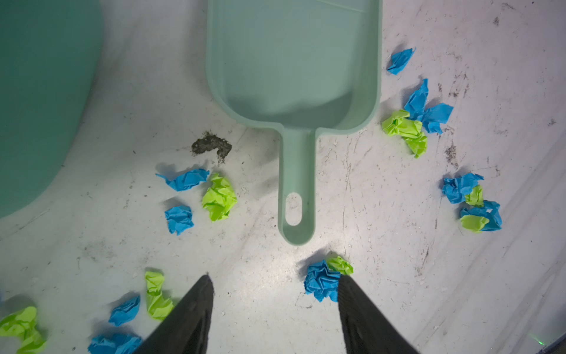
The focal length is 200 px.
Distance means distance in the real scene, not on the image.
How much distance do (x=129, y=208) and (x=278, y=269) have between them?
14.0cm

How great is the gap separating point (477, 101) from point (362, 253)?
20.3cm

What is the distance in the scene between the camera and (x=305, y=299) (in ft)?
0.671

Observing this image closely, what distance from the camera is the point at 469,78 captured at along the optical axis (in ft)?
0.707

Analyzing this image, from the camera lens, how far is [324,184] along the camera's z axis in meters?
0.195

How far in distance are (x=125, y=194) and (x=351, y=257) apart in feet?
0.712

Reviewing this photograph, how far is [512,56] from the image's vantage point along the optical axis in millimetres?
224

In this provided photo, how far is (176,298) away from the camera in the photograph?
17.8 centimetres

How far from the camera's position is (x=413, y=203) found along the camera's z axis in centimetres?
21.8

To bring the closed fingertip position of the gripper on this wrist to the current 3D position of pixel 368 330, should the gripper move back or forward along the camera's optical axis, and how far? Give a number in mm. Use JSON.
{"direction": "back", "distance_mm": 27}

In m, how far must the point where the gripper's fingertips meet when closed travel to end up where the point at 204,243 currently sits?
0.106

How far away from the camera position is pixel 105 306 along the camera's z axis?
0.548ft

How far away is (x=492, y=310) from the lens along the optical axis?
26.2 cm

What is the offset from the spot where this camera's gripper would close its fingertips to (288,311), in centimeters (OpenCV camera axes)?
(1.2, 7.9, 10.8)

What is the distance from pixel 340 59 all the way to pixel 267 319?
24.5 centimetres

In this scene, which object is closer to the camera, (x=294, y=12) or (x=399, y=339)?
(x=399, y=339)

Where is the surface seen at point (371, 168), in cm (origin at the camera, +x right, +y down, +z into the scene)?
(9.6, -0.6, 20.3)

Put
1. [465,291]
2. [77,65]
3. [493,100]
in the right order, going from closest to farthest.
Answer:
[77,65] < [493,100] < [465,291]

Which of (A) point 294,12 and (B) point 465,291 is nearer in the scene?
(A) point 294,12

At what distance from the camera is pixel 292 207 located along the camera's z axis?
0.190m

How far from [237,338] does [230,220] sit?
0.112 metres

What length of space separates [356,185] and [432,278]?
15.1 cm

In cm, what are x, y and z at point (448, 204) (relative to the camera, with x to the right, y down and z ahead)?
(19.7, 3.2, 22.9)

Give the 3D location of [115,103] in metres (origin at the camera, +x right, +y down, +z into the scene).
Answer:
(-0.124, -0.051, 0.152)

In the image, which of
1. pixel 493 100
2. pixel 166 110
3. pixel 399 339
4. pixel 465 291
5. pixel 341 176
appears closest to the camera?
pixel 399 339

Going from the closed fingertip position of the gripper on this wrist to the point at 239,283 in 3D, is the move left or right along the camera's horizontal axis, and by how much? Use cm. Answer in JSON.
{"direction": "left", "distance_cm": 3.6}
